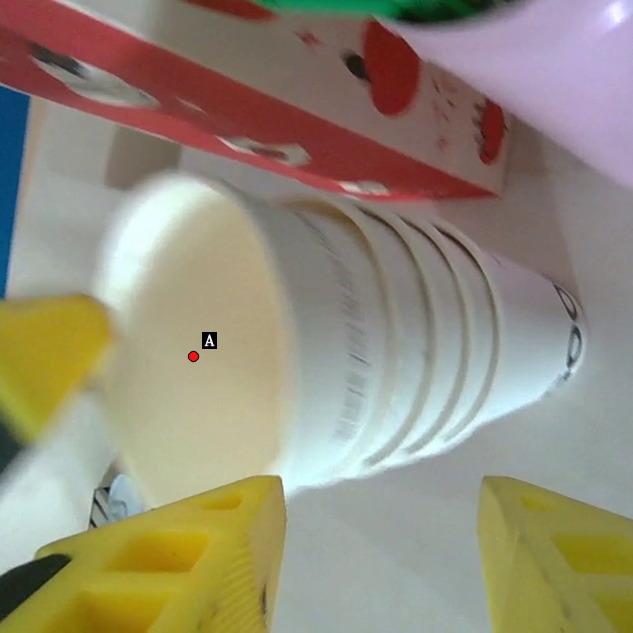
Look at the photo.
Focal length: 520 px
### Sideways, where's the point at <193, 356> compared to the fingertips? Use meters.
Left by 0.051 m

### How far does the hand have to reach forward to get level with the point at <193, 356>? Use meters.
0.051 m

